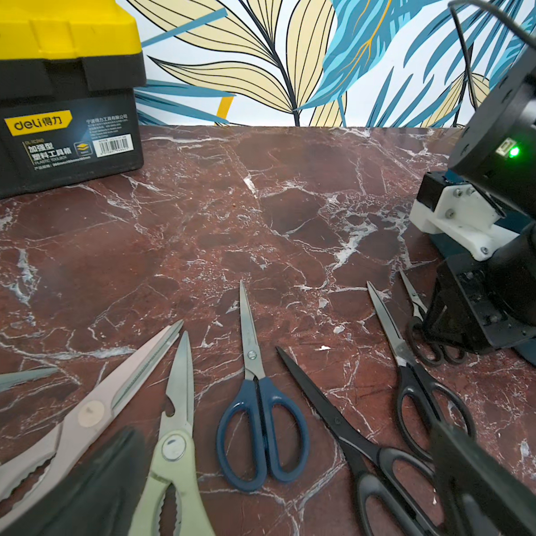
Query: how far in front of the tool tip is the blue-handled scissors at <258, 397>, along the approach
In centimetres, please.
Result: 10.5 centimetres
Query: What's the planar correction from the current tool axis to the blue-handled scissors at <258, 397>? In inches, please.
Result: 0.9 inches left, 4.1 inches down
